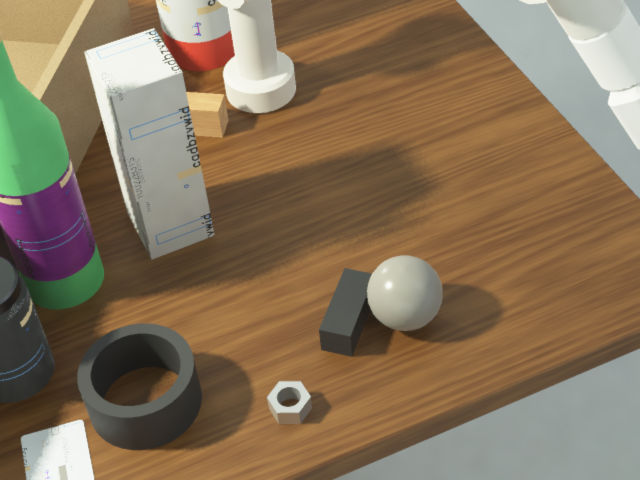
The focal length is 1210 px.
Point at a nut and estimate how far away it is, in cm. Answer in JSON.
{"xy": [289, 393], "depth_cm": 103.4}
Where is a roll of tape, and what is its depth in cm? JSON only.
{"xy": [128, 358], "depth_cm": 105.9}
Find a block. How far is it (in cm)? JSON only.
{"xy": [208, 114], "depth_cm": 125.6}
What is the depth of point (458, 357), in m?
1.06
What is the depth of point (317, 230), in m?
1.17
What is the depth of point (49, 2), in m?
1.36
